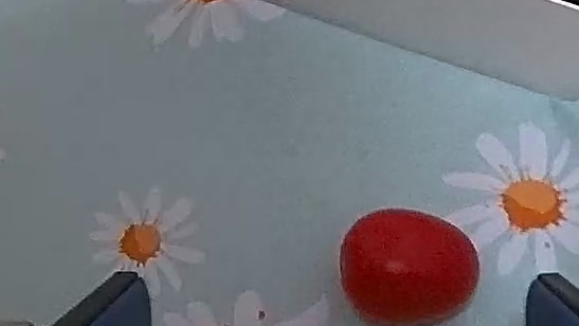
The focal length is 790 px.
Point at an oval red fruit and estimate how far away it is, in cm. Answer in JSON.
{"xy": [406, 268], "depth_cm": 19.1}
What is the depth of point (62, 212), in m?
0.230
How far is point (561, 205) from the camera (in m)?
0.225
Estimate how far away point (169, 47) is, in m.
0.279
